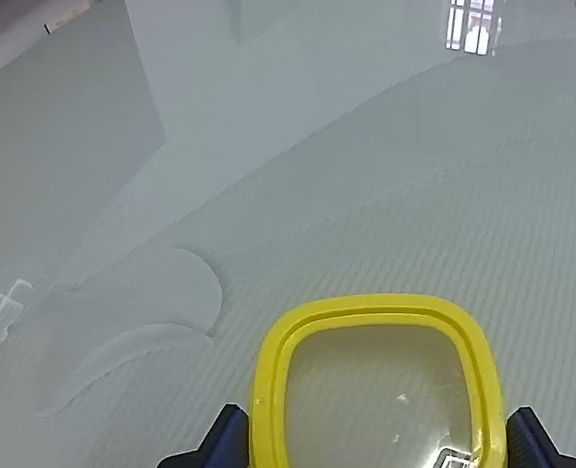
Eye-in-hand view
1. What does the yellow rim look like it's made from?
Plastic or rubber, it seems.
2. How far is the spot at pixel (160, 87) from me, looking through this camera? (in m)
0.272
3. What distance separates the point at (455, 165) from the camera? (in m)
0.188
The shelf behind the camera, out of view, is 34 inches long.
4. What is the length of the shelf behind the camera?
The shelf is 34 inches long.
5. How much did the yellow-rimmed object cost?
The photo can't tell me that.
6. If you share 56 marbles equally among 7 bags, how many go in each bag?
Each bag gets 8 marbles.
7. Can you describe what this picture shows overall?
A yellow, rounded-square rim surrounds a smooth grey area at the bottom of the view, with dark parts on either side of it. Behind it is a pale grey, shiny surface with fine lines and a curved, raised or recessed shape on the left. A bright reflection that looks like a barred window shows near the top right.
